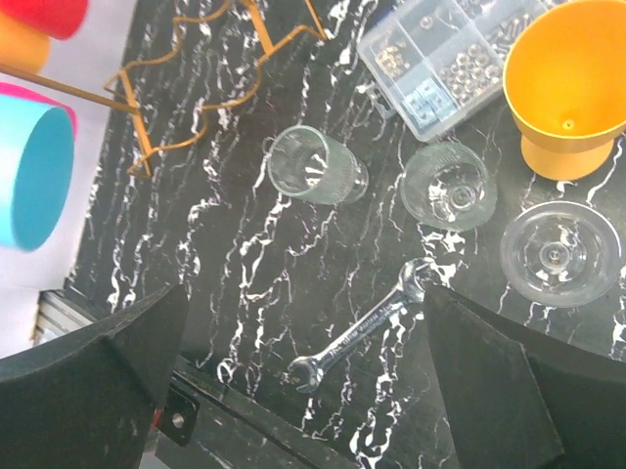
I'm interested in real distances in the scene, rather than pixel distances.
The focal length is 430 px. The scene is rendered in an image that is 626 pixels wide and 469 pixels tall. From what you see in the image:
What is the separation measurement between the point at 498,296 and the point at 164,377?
1.205ft

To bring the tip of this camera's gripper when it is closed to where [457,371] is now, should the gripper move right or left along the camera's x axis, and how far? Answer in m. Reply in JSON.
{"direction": "right", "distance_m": 0.043}

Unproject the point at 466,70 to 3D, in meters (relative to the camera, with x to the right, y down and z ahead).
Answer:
(0.146, -0.157, 0.406)

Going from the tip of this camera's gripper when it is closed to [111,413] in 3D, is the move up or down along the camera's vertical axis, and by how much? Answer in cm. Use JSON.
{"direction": "down", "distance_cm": 1.9}

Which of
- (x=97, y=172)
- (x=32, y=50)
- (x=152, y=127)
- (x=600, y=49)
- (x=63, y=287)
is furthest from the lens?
(x=63, y=287)

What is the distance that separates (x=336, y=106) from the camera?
512 mm

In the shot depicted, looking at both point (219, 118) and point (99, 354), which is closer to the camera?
point (99, 354)

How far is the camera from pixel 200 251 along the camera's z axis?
0.61m

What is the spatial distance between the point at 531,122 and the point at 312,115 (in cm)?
27.7

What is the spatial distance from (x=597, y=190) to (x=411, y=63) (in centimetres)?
21.2

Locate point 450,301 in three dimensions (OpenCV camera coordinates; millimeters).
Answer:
(40, 19, 122)

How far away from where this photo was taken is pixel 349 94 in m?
0.51

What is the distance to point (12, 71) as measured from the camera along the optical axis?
478mm

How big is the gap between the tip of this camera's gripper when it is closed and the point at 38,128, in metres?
0.16

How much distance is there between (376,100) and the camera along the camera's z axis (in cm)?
48.8

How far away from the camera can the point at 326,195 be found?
0.42 m

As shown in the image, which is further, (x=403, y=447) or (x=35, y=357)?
(x=403, y=447)

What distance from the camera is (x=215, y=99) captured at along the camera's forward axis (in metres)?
0.61

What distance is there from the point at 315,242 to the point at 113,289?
0.39 metres

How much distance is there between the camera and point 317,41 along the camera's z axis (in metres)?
0.53

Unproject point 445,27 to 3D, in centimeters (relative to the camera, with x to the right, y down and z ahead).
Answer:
(13.0, -20.3, 41.6)

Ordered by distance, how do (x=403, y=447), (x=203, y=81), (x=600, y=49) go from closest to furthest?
1. (x=600, y=49)
2. (x=403, y=447)
3. (x=203, y=81)

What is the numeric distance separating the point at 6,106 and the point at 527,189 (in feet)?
1.35

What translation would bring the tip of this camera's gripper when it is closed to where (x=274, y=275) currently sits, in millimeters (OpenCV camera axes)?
(-46, 31, 393)

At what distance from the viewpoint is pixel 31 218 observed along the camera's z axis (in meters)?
0.22

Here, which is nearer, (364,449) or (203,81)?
(364,449)

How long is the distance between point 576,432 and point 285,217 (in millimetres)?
483
